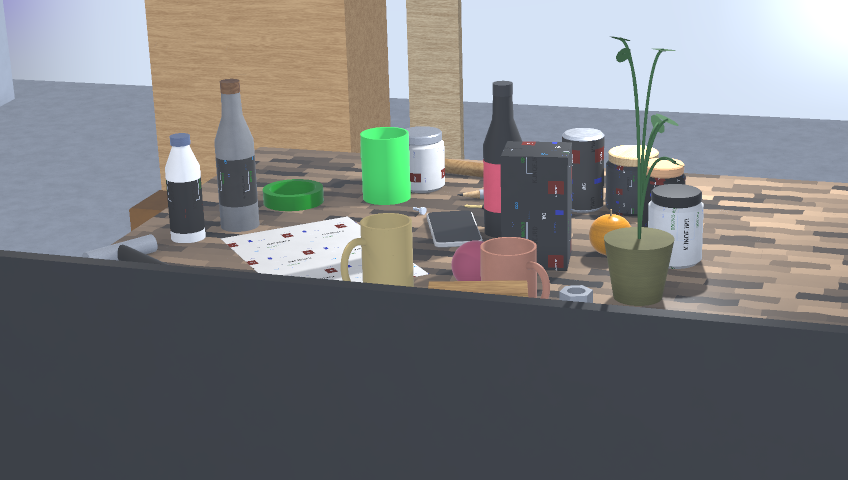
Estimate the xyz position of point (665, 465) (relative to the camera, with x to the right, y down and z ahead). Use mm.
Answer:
(258, 241, 1568)

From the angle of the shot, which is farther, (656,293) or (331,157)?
(331,157)

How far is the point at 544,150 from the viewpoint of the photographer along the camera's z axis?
2.045 m

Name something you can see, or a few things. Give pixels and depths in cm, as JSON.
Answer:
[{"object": "nut", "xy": [577, 294], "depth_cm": 192.3}, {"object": "bottle", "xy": [184, 192], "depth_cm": 219.6}]

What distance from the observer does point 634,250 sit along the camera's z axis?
189.5 cm

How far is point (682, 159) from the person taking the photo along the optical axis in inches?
231.44

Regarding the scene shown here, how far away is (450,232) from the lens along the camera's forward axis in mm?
2210

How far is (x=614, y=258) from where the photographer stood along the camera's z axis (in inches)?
75.57

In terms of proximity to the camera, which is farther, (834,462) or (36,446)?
(36,446)

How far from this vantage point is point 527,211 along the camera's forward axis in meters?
2.044

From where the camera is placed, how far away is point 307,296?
1.635m

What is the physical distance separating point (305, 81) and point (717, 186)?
9.443ft

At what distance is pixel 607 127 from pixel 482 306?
4.888 metres

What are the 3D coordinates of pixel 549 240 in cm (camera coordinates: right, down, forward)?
(17.6, 0.1, 205.3)

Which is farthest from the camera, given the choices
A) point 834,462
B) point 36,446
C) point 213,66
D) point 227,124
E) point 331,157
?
point 213,66

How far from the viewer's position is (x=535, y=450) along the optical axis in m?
1.610

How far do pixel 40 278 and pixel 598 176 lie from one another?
92.5 cm

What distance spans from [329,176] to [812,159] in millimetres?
3716
